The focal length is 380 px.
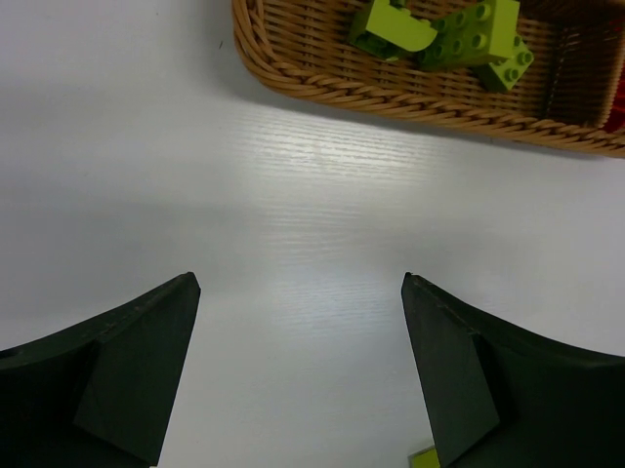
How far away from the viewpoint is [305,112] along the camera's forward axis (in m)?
0.273

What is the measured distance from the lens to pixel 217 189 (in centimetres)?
26.8

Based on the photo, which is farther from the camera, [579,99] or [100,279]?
[579,99]

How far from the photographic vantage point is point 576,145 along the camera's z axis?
0.273 metres

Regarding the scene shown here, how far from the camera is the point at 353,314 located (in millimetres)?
323

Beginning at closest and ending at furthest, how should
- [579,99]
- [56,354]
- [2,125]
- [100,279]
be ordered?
[56,354] → [2,125] → [100,279] → [579,99]

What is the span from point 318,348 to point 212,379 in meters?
0.089

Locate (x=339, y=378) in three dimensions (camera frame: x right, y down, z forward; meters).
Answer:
(0.020, 0.127, 0.335)

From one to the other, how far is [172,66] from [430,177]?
20.8 cm

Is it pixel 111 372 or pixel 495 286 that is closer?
pixel 111 372

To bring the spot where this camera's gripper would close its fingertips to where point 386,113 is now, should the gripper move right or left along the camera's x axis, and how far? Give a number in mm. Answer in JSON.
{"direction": "right", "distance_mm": 48}

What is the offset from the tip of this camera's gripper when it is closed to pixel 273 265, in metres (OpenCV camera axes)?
(-0.026, 0.005, 0.144)

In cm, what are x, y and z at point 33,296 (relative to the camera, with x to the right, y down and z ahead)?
(-18.7, 4.1, 25.0)

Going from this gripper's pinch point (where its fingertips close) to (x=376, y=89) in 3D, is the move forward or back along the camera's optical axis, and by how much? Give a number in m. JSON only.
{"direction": "forward", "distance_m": 0.075}

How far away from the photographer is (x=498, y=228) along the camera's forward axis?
34.7 centimetres

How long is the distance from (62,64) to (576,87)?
1.191ft

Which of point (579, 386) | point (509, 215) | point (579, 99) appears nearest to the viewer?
point (579, 386)

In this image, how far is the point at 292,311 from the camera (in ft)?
1.005

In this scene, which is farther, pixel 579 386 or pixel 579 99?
pixel 579 99

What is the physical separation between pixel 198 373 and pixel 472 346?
0.850ft

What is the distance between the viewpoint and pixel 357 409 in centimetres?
34.8

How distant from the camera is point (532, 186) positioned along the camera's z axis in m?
0.347

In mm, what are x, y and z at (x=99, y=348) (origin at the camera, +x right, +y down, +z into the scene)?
(-47, 25, 82)

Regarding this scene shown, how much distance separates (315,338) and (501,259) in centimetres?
18.9

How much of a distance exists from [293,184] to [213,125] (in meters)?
0.069

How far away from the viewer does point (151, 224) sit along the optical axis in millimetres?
261

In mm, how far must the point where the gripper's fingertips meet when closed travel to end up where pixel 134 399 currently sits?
70
